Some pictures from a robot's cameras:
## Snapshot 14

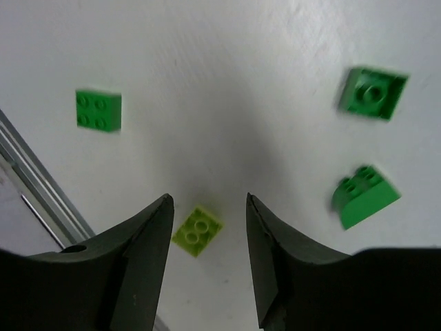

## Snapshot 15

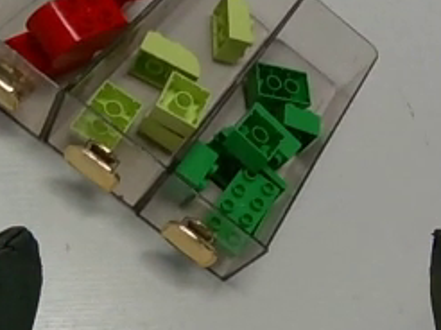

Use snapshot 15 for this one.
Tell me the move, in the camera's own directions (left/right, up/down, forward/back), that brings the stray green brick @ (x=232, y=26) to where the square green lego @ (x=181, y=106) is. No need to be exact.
3 centimeters to the left, then 7 centimeters down, then 6 centimeters back
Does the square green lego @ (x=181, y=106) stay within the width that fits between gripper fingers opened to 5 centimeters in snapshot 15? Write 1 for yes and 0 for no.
1
